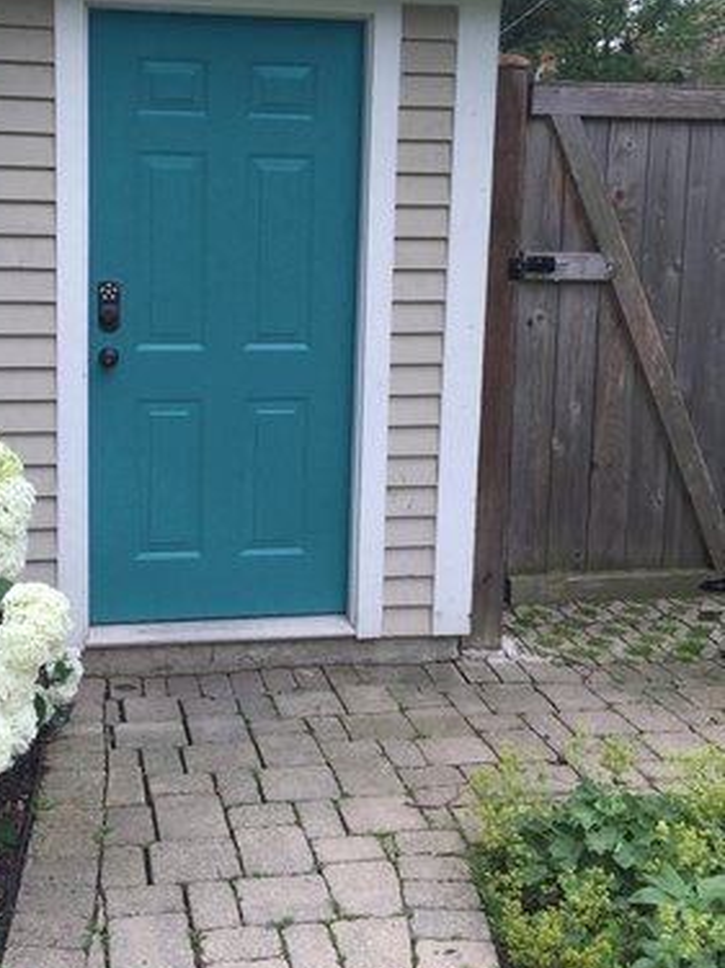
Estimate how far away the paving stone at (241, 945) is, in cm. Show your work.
Edges: (202, 947), (280, 940)
Real span ≈ 16.4 cm
Span in pixels = √((280 − 202)² + (947 − 940)²) = 78 px
Focal length ≈ 1130 px
Depth = focal length × real span ÷ span in pixels = 1130 × 16.4 ÷ 78 = 237.6 cm
